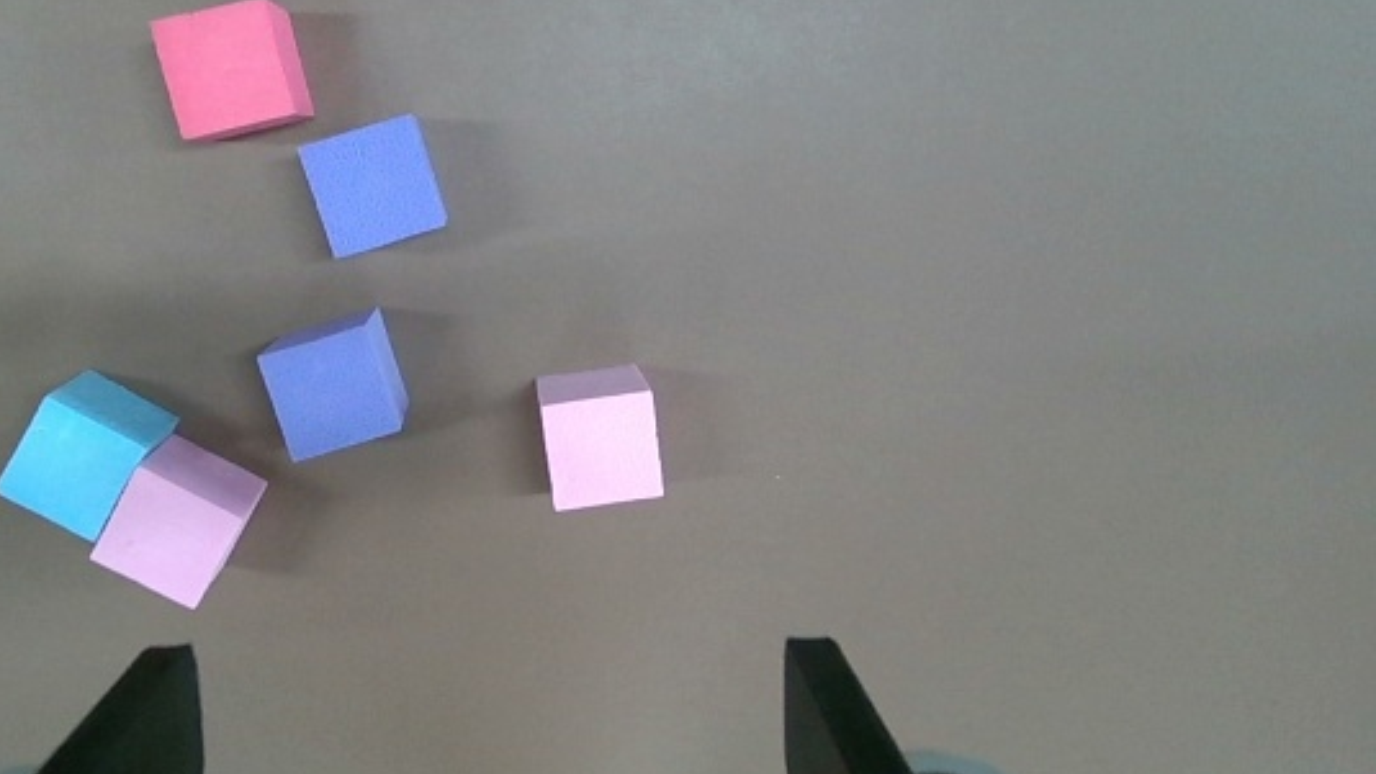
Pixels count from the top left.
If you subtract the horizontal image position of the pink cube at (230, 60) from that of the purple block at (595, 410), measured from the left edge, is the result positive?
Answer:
Yes
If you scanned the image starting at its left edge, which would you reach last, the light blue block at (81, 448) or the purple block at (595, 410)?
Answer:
The purple block
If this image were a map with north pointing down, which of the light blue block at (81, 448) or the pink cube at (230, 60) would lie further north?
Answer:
The light blue block
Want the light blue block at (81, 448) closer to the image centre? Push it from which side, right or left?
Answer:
Left
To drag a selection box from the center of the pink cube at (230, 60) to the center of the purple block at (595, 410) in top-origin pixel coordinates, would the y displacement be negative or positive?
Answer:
Positive
